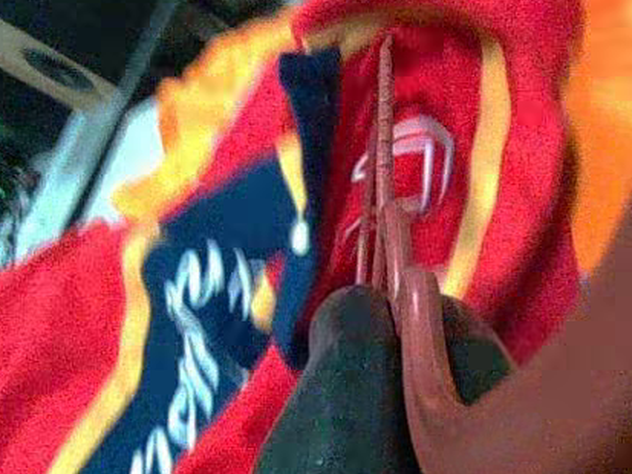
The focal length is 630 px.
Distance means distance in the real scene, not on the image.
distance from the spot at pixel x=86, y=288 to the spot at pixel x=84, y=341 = 0.032 m.
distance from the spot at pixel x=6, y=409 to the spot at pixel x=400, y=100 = 0.293 m.
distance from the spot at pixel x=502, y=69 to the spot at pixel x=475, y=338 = 0.165 m.
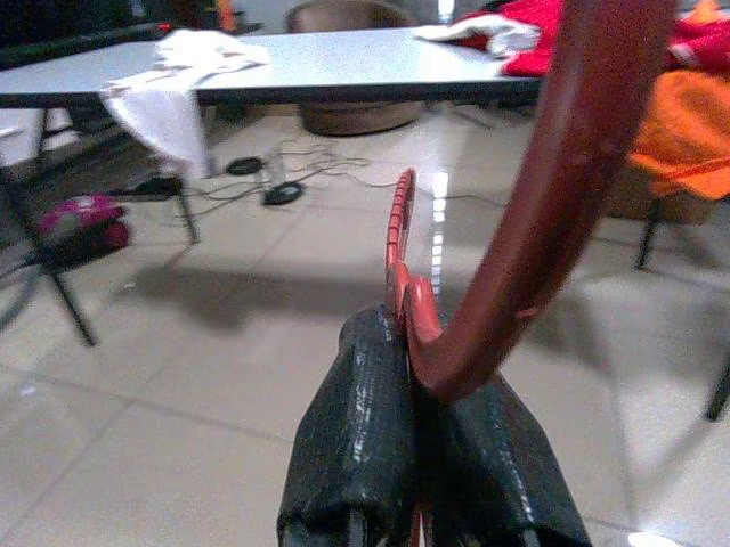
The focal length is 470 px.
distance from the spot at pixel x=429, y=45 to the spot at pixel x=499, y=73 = 0.253 m.
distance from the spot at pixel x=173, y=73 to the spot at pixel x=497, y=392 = 0.928 m.
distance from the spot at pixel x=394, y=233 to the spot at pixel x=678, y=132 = 0.611 m.
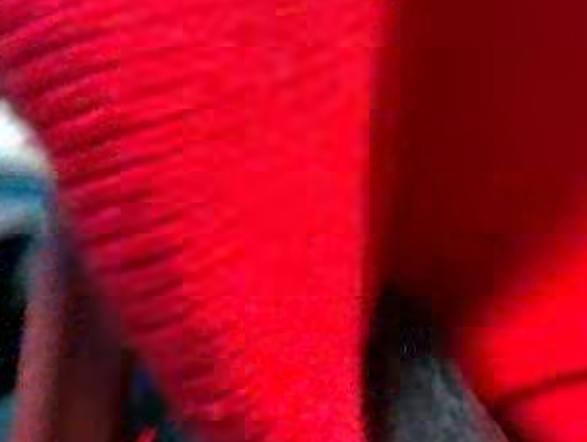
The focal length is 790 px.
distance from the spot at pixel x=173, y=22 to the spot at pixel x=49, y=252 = 0.018 m.
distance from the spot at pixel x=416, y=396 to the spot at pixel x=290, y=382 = 0.016 m.
